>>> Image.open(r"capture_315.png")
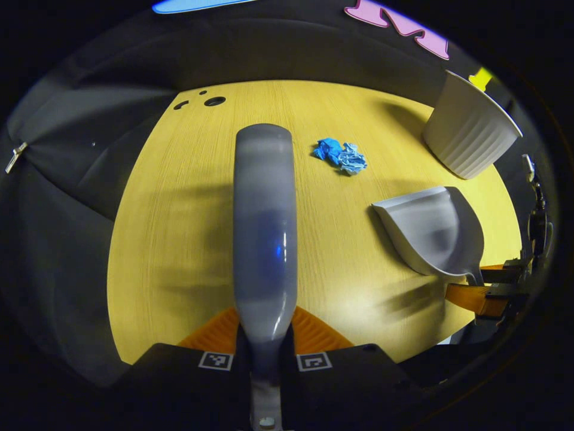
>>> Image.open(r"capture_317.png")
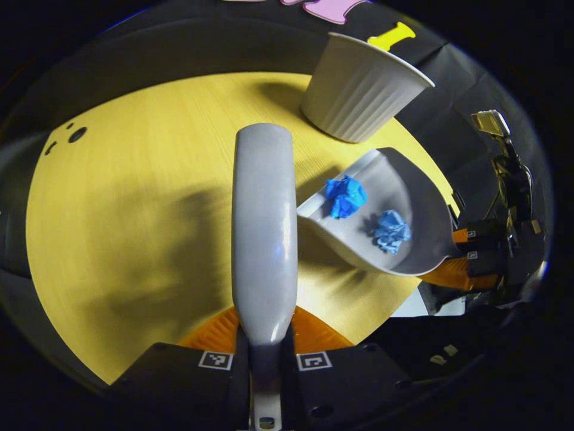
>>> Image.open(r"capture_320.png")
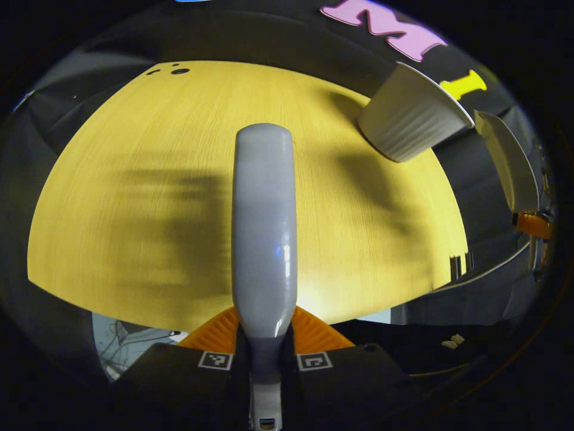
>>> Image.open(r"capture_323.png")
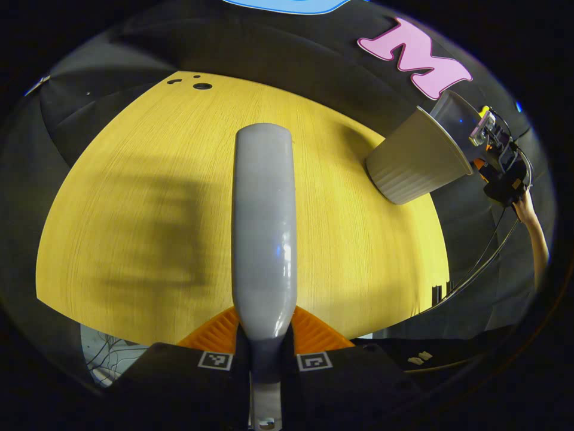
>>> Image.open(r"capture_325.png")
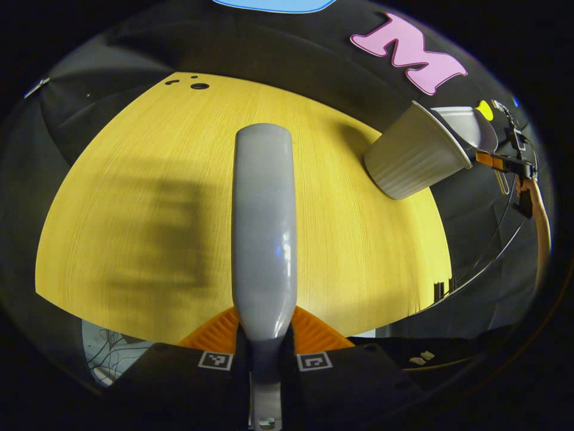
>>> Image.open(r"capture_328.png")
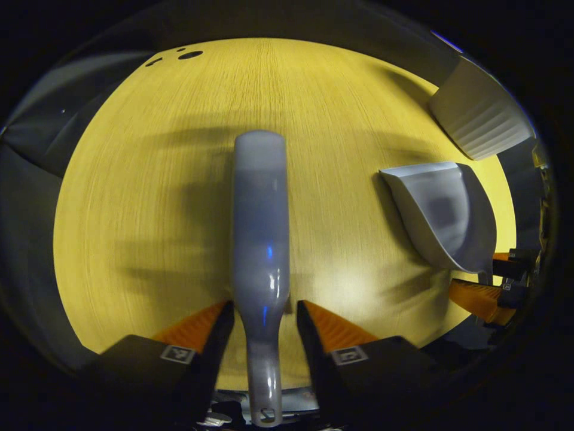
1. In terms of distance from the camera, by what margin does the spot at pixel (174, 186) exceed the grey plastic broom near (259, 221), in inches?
1.7 inches
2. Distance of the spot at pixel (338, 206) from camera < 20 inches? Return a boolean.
True
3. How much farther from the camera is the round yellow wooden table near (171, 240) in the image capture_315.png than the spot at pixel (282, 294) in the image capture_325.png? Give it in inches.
4.7 inches
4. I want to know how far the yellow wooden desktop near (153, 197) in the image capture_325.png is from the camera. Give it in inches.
8.6 inches
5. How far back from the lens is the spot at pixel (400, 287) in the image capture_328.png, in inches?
6.5 inches
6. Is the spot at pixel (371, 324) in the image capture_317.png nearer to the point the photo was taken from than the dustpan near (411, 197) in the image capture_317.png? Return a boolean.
True
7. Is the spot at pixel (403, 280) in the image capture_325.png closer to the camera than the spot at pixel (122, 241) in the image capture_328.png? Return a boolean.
False
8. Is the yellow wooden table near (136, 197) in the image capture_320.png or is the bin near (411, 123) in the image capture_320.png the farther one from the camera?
The bin
